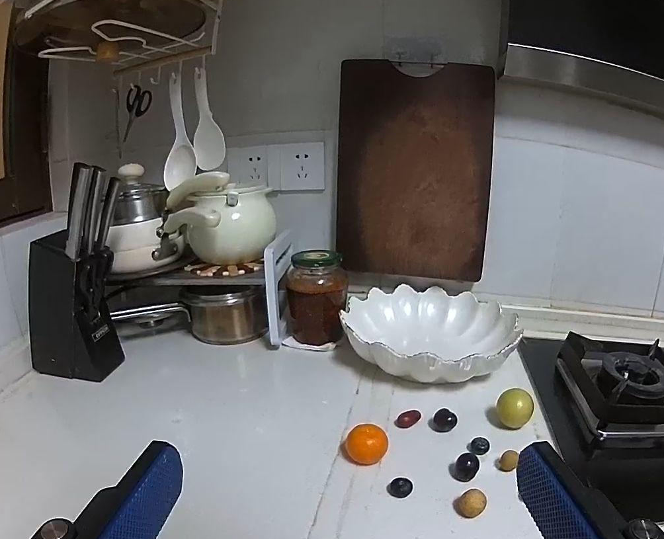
Estimate the real-world distance between the spot at pixel x=92, y=376 and the spot at pixel x=130, y=110. I need it in centimetres. Answer: 49 centimeters
Could you tell me how far apart the spot at pixel x=268, y=477 and the spot at pixel x=46, y=119 really are, in centimetres? Answer: 80 centimeters
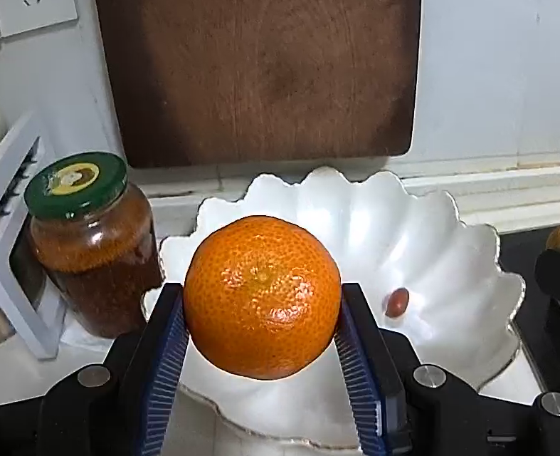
Estimate the real-world distance between the spot at pixel x=524, y=111 and the spot at pixel x=407, y=224. I need it in centimetres. Answer: 19 centimeters
Could you tell me how far apart the spot at pixel x=533, y=261 and the spot at pixel x=314, y=310 really are, in centimetres? Answer: 38 centimeters
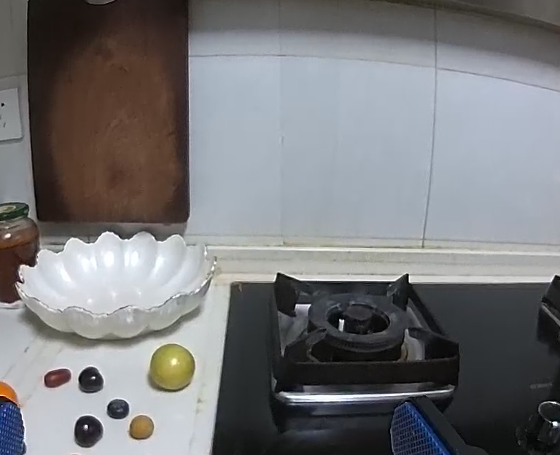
Estimate the real-world distance between the spot at pixel x=57, y=386 and the spot at pixel x=445, y=312. I need it in centimetres. Answer: 54 centimeters
Could you tell me how far apart the spot at pixel x=259, y=32 and the spot at pixel x=18, y=52 really are, in centimetres? Answer: 41 centimeters
